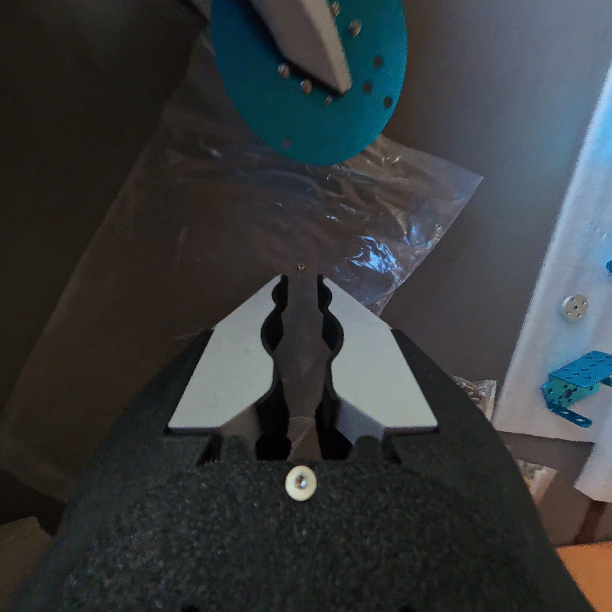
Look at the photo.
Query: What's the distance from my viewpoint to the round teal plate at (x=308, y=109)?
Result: About 10.9 centimeters from the camera.
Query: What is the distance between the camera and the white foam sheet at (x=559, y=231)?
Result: The white foam sheet at (x=559, y=231) sits about 18.8 centimeters away.
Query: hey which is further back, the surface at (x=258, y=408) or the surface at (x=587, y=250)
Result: The surface at (x=587, y=250) is the more distant one.
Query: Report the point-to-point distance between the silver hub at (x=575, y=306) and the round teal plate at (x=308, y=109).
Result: roughly 23.8 centimeters
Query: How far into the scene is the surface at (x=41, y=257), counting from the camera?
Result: The camera is 14.6 centimeters from the surface at (x=41, y=257).
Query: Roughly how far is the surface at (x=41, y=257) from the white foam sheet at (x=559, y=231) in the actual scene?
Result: About 34.0 centimeters apart.
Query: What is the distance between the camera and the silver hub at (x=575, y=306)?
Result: The camera is 19.6 centimeters from the silver hub at (x=575, y=306).
